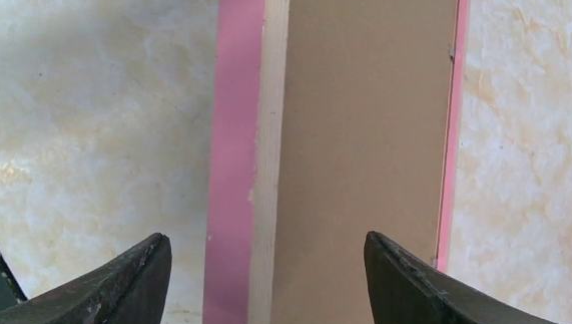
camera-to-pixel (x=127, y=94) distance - 32.7 cm.
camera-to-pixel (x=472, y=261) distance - 45.8 cm.
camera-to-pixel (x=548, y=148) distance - 49.2 cm.
